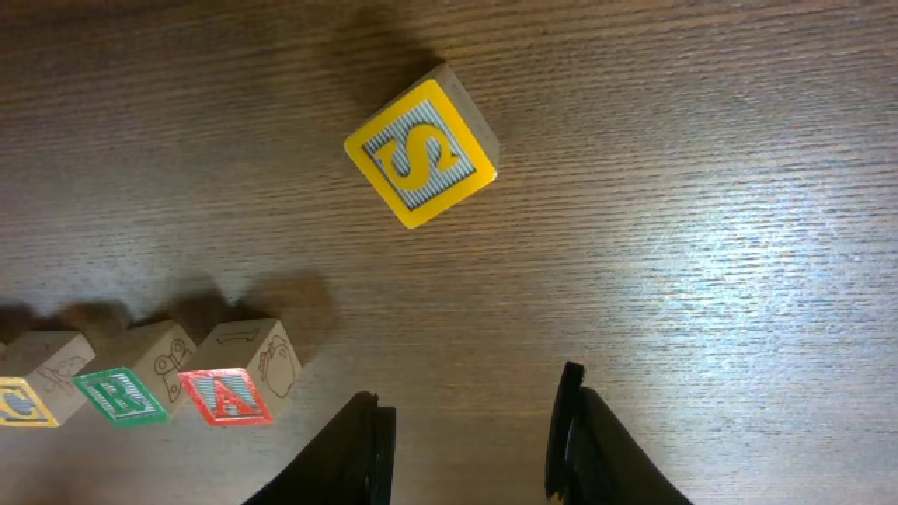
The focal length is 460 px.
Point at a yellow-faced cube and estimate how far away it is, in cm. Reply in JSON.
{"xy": [423, 149], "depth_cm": 11.9}
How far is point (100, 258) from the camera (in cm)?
18.6
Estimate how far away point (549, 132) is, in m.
0.143
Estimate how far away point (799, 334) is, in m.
0.170
